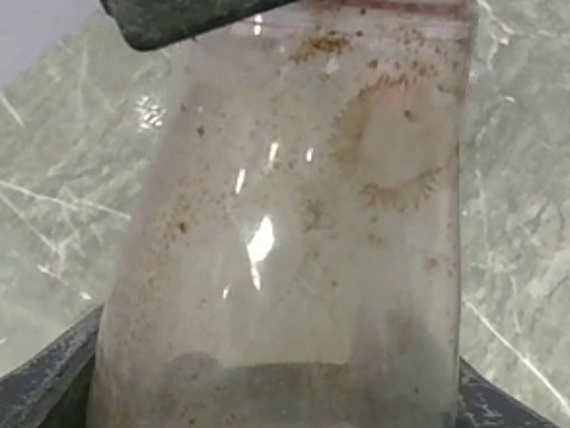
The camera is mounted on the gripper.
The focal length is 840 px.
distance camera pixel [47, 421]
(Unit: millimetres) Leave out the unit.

93

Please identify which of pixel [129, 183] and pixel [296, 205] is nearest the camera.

pixel [296, 205]

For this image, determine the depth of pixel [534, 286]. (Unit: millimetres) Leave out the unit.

587

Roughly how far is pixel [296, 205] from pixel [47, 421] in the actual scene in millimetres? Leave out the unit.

37

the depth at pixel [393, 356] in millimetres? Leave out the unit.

92

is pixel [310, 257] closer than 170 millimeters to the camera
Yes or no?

yes

